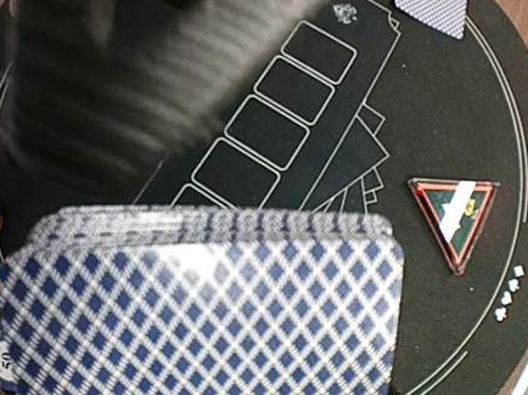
The separation between the fingertips and the triangle measures 21.1 cm.
